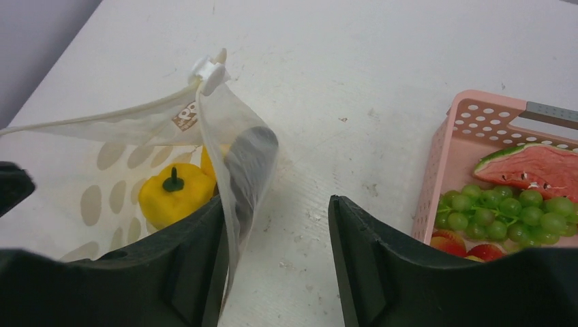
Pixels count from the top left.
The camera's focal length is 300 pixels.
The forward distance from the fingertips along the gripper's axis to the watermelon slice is 11.0 centimetres.
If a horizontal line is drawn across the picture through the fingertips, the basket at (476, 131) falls above it.
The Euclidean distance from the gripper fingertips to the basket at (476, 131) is 28.8 centimetres.
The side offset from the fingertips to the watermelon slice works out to 26.1 centimetres to the right.
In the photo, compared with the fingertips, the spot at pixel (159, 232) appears lower.
